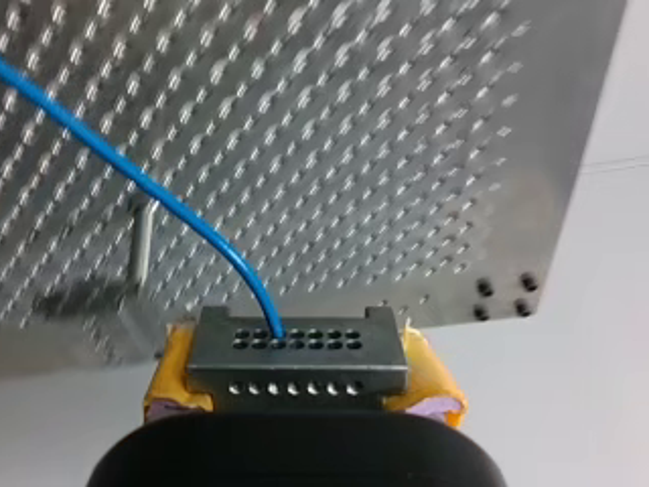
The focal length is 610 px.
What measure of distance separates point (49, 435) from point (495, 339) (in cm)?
55.2

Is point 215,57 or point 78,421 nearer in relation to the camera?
point 215,57

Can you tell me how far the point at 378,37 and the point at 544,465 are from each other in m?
0.642

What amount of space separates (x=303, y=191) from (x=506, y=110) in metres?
0.117

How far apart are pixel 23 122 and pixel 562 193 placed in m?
0.306

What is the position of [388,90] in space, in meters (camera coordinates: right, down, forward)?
(0.032, -0.077, 0.314)

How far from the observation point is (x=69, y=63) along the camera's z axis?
281 mm

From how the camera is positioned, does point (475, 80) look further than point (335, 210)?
No

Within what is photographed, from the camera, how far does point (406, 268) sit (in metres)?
0.416

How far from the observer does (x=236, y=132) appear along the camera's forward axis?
32.3 centimetres

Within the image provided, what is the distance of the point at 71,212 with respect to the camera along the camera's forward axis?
34.6cm

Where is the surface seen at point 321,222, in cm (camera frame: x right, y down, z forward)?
(-0.2, -1.3, 37.5)

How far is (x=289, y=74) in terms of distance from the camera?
299 mm

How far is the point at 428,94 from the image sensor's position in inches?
12.51

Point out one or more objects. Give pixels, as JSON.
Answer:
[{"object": "connector", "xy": [297, 356]}]

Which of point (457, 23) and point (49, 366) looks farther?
point (49, 366)

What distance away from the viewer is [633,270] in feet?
2.874

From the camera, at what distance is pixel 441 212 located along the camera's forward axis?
0.380 meters
